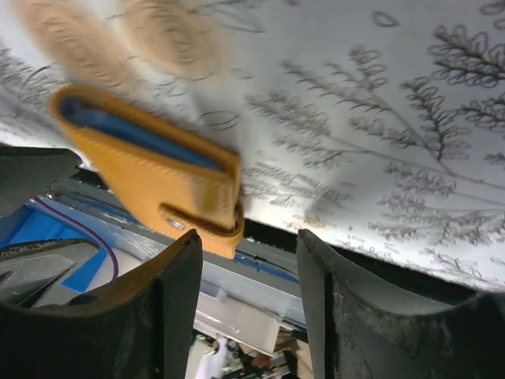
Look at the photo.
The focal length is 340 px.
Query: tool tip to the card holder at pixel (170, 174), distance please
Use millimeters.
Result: 46 mm
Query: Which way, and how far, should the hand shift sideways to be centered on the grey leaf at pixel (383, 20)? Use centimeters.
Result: Right by 2.4 cm
